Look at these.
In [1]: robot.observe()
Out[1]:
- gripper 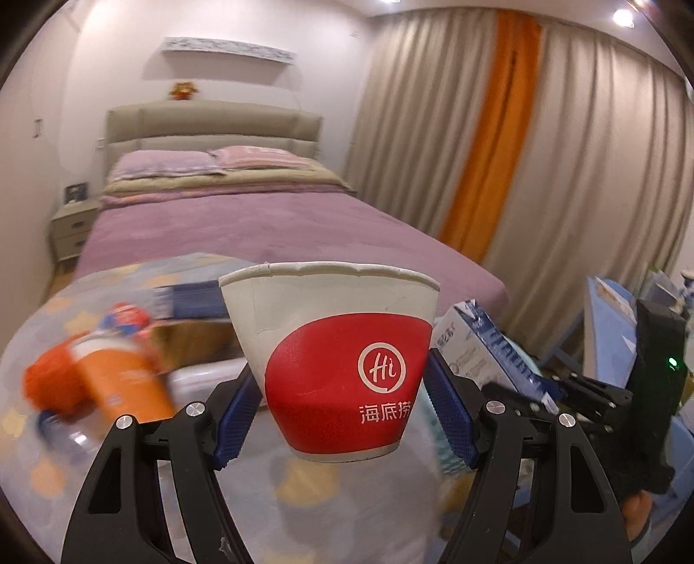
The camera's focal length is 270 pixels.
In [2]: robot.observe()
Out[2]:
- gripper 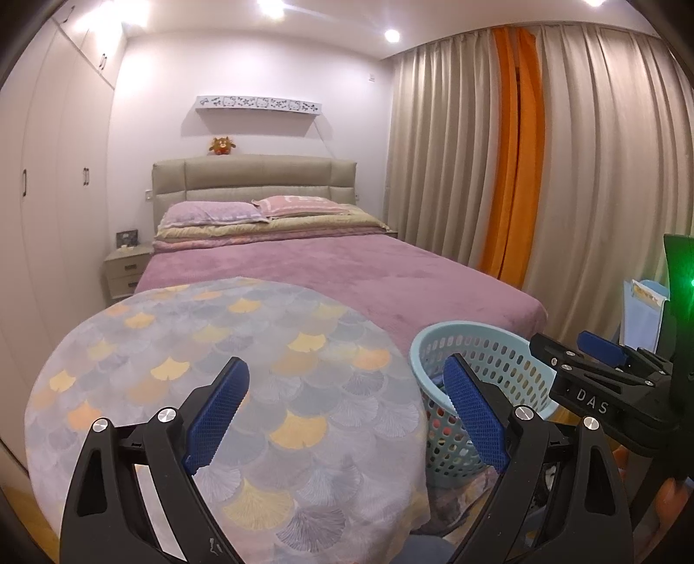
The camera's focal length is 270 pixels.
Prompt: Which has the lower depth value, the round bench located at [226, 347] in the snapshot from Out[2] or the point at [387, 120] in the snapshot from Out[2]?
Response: The round bench located at [226, 347] in the snapshot from Out[2]

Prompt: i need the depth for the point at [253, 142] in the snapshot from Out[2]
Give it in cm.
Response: ~202.5cm

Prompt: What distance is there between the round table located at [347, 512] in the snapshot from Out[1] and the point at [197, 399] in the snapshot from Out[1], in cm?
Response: ~15.1cm

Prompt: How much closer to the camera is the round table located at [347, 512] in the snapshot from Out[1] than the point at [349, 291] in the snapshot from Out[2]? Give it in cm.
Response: 83.6cm

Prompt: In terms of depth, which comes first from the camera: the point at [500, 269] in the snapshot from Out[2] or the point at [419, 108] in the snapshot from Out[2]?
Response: The point at [500, 269] in the snapshot from Out[2]

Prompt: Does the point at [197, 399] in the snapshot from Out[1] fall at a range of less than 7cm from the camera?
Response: No

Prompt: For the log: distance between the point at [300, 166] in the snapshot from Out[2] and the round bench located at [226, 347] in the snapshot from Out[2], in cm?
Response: ~219.1cm

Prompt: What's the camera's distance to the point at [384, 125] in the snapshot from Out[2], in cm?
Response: ~256.3cm

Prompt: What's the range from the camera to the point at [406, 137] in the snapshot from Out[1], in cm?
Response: ~199.2cm

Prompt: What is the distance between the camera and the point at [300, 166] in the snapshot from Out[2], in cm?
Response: ~217.8cm

